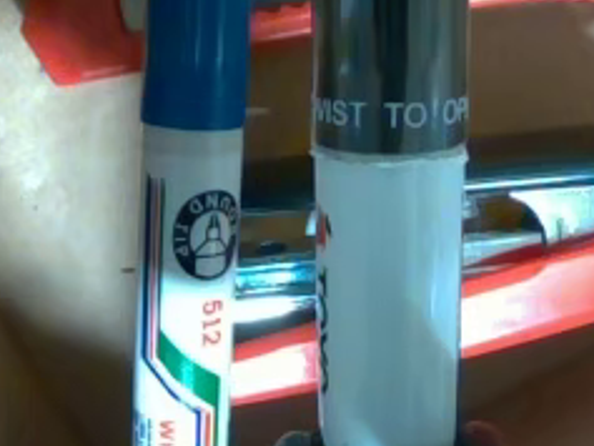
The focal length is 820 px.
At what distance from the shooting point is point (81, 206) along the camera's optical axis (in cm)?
16.8

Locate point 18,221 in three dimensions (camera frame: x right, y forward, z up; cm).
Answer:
(-5.5, 16.9, 0.0)

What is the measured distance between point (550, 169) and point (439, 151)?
0.070 meters

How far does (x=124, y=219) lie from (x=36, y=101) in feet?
0.094

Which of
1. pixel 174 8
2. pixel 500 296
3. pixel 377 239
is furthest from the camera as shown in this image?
pixel 500 296

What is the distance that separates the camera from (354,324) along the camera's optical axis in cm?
7.4

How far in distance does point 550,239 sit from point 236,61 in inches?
2.44

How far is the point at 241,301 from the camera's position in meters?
0.136

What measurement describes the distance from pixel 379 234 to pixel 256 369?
0.071 metres

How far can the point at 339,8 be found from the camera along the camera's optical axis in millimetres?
69

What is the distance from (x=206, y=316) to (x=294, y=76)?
0.060 m

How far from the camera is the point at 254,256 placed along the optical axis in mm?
136

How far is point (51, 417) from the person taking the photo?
0.585ft

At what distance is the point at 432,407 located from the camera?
0.076m

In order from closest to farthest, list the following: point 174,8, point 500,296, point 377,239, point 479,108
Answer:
point 377,239 < point 174,8 < point 500,296 < point 479,108

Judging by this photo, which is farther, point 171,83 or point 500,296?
point 500,296

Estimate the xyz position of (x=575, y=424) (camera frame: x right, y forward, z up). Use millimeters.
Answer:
(58, 167, -42)

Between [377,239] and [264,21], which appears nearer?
[377,239]

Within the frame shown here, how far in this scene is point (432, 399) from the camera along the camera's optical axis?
0.075m

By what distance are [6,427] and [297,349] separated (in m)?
0.063

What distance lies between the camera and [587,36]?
0.538 feet

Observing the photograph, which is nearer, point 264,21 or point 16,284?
point 264,21

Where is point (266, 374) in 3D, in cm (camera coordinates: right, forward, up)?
(-0.5, 13.7, -2.5)
